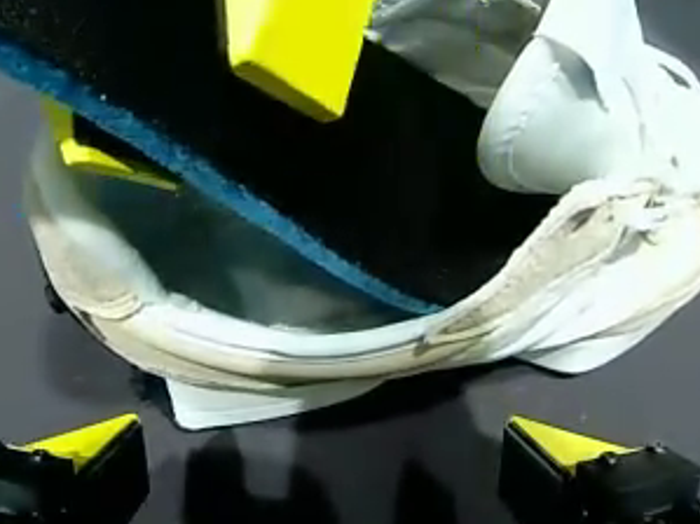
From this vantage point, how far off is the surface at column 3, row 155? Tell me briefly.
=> The surface at column 3, row 155 lies at roughly 22.1 centimeters from the camera.
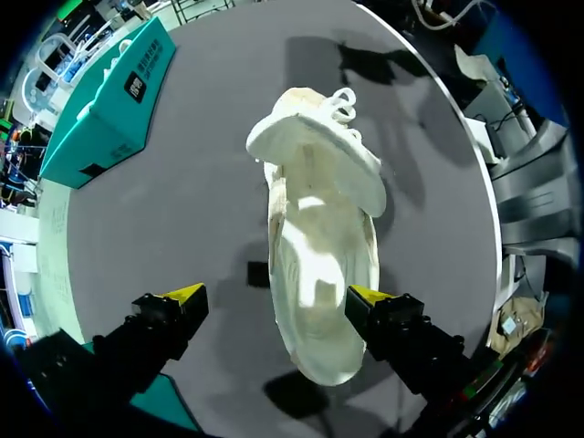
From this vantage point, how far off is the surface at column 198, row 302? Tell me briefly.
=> The surface at column 198, row 302 lies at roughly 8.7 centimeters from the camera.
